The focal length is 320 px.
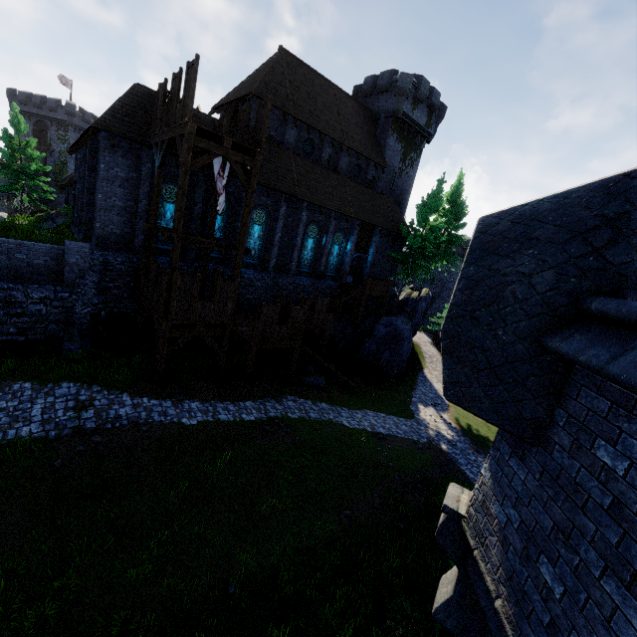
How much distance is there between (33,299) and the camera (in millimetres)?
15219

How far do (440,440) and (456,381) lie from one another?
70.8ft

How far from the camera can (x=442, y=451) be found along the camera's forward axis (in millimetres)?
20641

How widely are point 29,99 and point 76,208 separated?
50788mm

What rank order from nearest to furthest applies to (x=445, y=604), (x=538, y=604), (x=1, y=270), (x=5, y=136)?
(x=538, y=604) → (x=445, y=604) → (x=1, y=270) → (x=5, y=136)

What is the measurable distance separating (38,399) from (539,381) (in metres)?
15.5

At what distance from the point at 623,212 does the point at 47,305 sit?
2040 centimetres

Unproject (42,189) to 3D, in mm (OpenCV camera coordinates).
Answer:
(-45717, -21335, 52719)

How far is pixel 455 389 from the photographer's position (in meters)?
3.11

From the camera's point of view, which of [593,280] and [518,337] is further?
[518,337]

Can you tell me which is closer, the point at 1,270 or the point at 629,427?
the point at 629,427

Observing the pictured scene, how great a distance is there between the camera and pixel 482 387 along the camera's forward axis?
2.93 meters

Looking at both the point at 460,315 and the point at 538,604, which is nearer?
the point at 538,604

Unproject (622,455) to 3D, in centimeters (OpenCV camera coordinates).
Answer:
(182, 82, 191)

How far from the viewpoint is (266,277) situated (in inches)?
950

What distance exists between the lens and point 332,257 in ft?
93.2

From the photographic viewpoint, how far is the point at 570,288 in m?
2.46

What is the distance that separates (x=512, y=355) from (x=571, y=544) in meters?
1.34

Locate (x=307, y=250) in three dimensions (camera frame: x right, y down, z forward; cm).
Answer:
(-95, -565, 2639)

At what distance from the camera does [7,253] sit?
14672mm

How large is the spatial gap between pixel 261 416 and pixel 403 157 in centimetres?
3119

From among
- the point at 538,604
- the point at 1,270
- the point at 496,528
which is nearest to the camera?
the point at 538,604

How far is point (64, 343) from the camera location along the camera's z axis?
606 inches
